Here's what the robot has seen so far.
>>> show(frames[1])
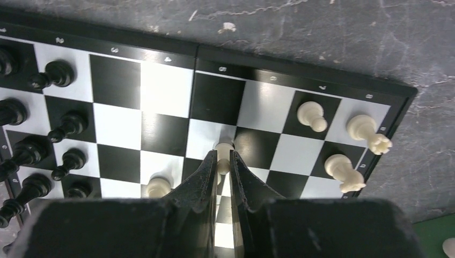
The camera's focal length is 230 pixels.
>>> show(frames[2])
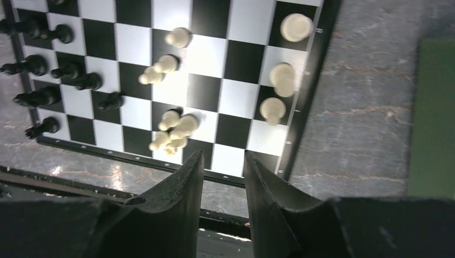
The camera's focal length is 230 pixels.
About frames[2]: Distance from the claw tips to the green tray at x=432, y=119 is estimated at 16 centimetres.
